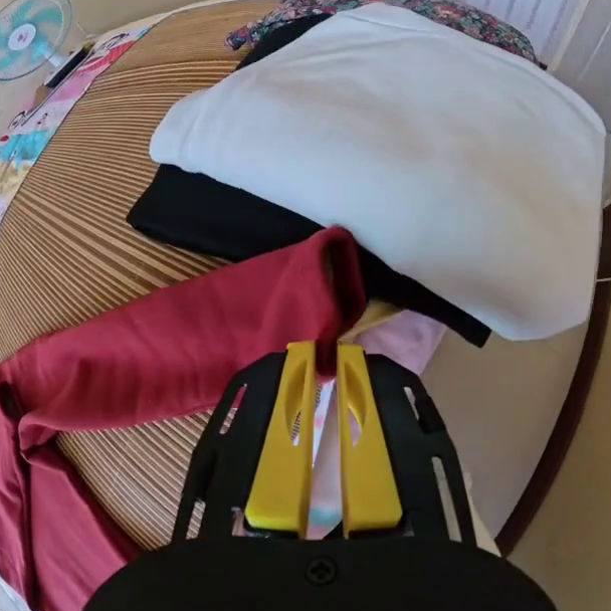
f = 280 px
Looking through the camera, the spot at pixel (96,505) is about 9.2 inches away.
Checking the spot at pixel (128,534) against the spot at pixel (381,431), the farther from the camera turns out to be the spot at pixel (128,534).
Between the spot at pixel (122,496) and the spot at pixel (138,156), the lens is nearest to the spot at pixel (122,496).
In camera coordinates, the spot at pixel (158,502) has a depth of 8.9 inches.
The distance between the lens and the spot at pixel (180,457) is 9.3 inches.
distance from the spot at pixel (96,505) to the spot at pixel (381,431) is roughly 15.1 inches
